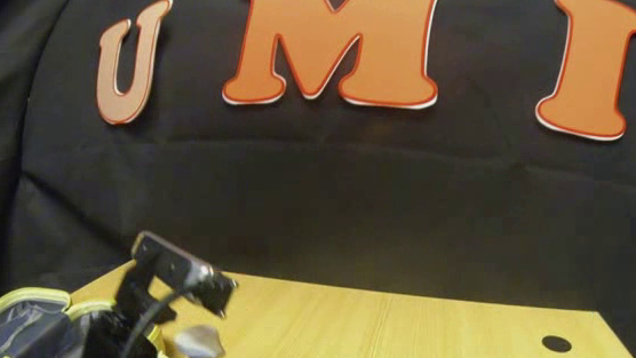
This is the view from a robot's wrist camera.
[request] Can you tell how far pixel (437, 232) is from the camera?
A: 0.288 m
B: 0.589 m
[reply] B
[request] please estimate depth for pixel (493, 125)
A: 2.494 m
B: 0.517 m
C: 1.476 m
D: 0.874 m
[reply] B
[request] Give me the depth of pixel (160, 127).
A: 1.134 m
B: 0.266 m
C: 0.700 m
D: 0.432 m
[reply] C
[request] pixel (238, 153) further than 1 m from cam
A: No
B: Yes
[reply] A
